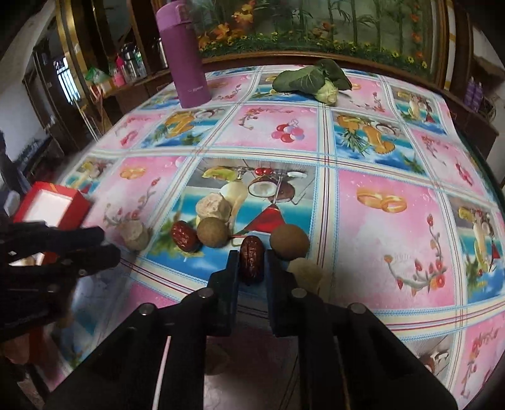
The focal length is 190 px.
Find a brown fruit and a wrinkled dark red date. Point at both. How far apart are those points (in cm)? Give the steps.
Brown fruit: pixel (290, 242), depth ~ 11.6 cm
Wrinkled dark red date: pixel (251, 249), depth ~ 11.8 cm
Gap in the image plane ~ 2.4 cm
Depth gap = 11.8 - 11.6 = 0.2 cm
Total distance = sqrt(gap in the image plane**2 + depth gap**2) = sqrt(2.4**2 + 0.2**2) = 2.4 cm
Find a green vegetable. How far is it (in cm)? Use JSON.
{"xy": [321, 80], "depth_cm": 24.7}
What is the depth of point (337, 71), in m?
0.237
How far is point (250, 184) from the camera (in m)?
0.175
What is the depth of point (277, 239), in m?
0.120
